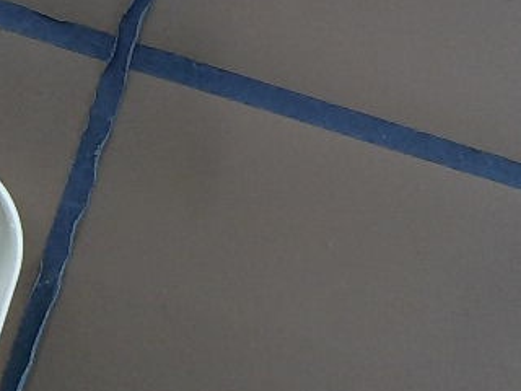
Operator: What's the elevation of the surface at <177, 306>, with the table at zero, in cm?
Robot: approximately 0.0 centimeters
